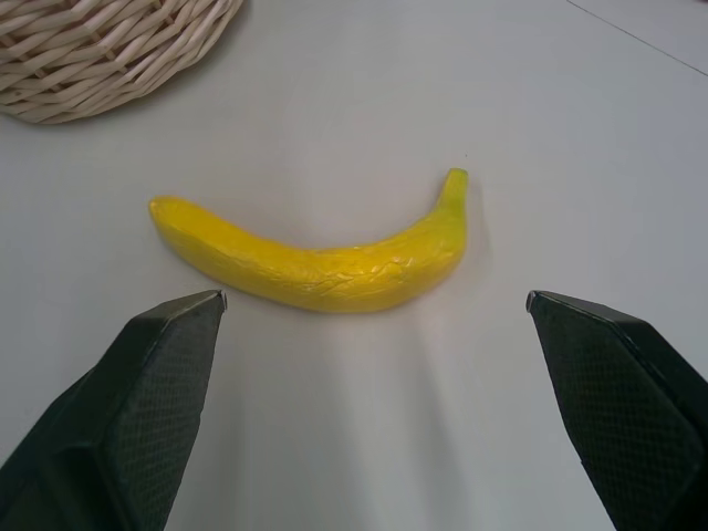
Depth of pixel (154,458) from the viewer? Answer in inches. Somewhere near 2.6 inches.
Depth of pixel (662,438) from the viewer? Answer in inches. Somewhere near 2.4 inches.
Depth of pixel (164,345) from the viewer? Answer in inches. Somewhere near 2.8 inches.
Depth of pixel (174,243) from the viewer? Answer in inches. Somewhere near 7.3 inches.
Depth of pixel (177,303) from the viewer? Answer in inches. Somewhere near 3.4 inches.
